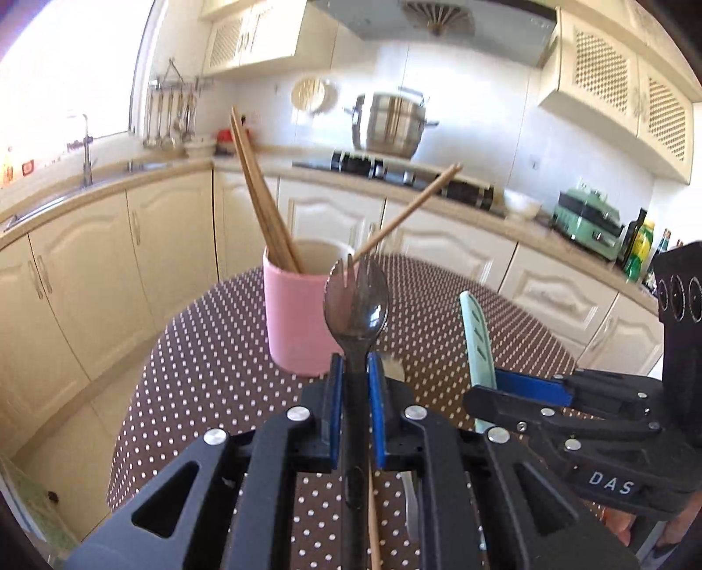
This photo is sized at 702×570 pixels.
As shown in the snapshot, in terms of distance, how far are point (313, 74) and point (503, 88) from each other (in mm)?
1004

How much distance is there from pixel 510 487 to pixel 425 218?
0.758 metres

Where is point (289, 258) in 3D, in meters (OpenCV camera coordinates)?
(-0.055, -0.031, 0.228)

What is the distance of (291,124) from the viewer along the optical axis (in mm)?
1346

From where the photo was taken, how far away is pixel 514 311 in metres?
0.410

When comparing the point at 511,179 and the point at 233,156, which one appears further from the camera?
the point at 233,156

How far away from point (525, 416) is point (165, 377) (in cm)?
28.5

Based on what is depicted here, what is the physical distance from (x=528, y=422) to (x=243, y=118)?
2.005 metres

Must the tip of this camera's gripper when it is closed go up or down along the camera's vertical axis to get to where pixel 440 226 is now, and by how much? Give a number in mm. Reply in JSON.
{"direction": "up", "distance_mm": 225}

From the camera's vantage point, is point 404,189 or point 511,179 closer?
point 404,189

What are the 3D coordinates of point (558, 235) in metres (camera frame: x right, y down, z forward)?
(0.720, -0.203, 0.731)

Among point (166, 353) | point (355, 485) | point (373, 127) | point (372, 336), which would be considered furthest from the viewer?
point (373, 127)

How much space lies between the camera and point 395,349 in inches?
11.72

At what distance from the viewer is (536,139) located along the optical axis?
0.859m

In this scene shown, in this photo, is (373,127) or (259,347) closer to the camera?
(259,347)

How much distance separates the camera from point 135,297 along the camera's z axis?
844 millimetres

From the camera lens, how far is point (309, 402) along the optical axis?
0.279ft

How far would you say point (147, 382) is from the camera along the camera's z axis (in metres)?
0.194

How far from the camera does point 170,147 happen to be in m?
1.134

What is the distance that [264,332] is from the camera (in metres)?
0.288

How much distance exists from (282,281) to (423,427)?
15.6 centimetres

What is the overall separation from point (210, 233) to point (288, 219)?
48.4 cm

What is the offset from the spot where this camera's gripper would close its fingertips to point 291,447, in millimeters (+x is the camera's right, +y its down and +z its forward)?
(-17, 8, -66)

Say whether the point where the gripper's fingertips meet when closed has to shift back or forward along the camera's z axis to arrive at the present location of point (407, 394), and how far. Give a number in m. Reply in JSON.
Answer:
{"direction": "back", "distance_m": 0.039}

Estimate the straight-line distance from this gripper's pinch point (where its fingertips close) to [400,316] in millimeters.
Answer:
231

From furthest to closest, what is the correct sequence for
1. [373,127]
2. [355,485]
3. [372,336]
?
1. [373,127]
2. [372,336]
3. [355,485]

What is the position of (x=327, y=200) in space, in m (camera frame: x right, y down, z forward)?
(-0.085, -0.305, 0.843)
